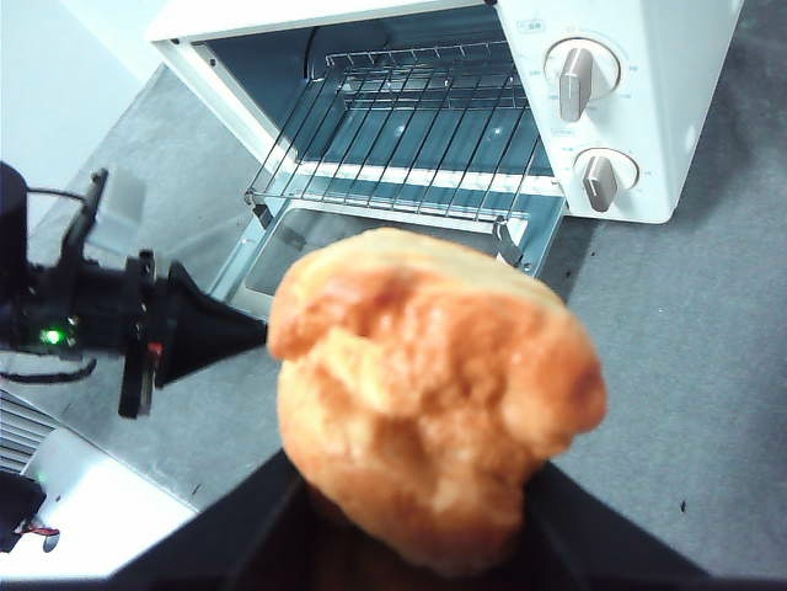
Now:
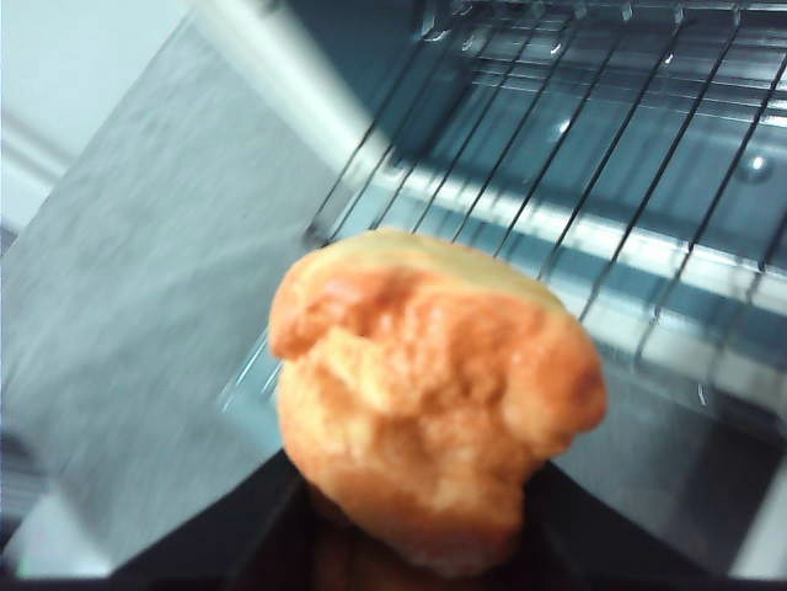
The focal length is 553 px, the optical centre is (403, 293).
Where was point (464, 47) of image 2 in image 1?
[338, 86]
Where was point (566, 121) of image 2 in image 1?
[404, 124]
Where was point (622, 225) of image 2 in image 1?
[435, 173]
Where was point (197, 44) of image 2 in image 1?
[148, 115]
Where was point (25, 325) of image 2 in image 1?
hidden
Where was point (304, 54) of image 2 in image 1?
[235, 91]
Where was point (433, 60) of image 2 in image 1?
[320, 97]
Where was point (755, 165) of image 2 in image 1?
[498, 129]
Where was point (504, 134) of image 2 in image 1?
[369, 136]
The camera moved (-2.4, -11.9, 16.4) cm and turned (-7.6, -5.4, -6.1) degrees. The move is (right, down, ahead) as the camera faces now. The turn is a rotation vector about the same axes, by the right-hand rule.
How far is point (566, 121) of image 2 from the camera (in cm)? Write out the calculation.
Same point in image 1: (404, 124)
Lens distortion: small
Corrected for the turn = (404, 124) rotated by (7.6, 5.4, 6.1) degrees = (481, 43)
Disparity in x = 481 - 566 = -85 px
Pixels from centre = 481 - 403 = 78 px
Depth = (focal length · move right - pixels from centre · move ahead) / disparity = (553 · (-2.4) - 78 · 16.4) / (-85) = (-1327.2 - 1279.2) / (-85) = -2606.4 / (-85) = 30.7 cm
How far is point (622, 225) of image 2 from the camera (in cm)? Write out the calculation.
Same point in image 1: (435, 173)
Lens distortion: small
Corrected for the turn = (435, 173) rotated by (7.6, 5.4, 6.1) degrees = (507, 99)
Disparity in y = 99 - 225 = -126 px
Pixels from centre = 99 - 293 = -194 px
Depth = (focal length · move down - pixels from centre · move ahead) / disparity = (553 · (-11.9) - (-194) · 16.4) / (-126) = (-6580.7 - (-3181.6)) / (-126) = -3399.1 / (-126) = 27.0 cm
